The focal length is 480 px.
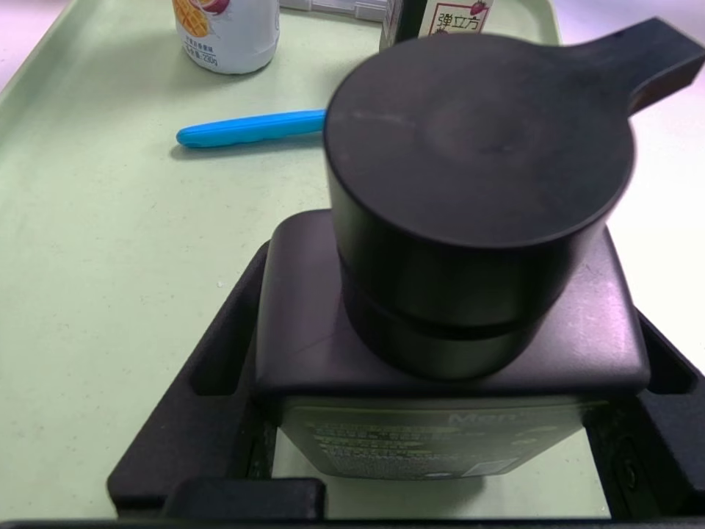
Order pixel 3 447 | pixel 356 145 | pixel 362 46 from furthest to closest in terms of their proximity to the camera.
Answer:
pixel 362 46
pixel 3 447
pixel 356 145

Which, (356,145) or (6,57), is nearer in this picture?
(356,145)

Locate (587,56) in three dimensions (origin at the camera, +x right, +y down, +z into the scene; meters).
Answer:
(0.032, -0.028, 0.062)

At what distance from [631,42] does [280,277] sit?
0.07 meters

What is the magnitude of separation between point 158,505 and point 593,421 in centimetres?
7.4

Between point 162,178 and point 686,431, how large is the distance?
0.20 meters

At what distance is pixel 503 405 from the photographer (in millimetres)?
74

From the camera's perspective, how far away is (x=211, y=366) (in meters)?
0.09

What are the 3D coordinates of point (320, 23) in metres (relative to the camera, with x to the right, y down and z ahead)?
(-0.019, -0.142, 0.281)

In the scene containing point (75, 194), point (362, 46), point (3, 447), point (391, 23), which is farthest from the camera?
point (362, 46)

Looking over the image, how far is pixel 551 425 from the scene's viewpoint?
0.283 feet

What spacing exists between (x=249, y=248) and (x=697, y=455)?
165 millimetres

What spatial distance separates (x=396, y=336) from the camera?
0.211 feet

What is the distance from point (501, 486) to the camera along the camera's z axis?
0.527 ft

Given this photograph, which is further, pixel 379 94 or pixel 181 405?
pixel 181 405

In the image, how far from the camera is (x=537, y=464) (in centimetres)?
16.6

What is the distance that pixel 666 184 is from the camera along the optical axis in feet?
0.83

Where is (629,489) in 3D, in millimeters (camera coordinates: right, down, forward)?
(47, 38, 77)

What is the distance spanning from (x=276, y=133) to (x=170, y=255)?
0.239 ft

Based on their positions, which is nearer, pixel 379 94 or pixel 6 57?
pixel 379 94

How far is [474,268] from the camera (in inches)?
1.90

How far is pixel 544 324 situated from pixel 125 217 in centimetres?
17.6

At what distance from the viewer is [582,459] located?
0.552 feet
